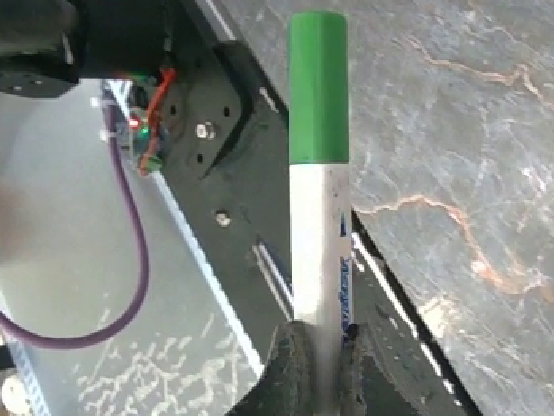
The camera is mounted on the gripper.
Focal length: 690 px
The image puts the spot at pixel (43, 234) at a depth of 25.5 inches.
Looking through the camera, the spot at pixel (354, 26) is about 13.2 inches away.
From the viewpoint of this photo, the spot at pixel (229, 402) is 17.6 inches away.
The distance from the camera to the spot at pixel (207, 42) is 16.2 inches.
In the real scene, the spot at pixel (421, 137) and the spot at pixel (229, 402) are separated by 9.1 inches, point to point.
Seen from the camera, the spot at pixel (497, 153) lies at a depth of 11.0 inches.
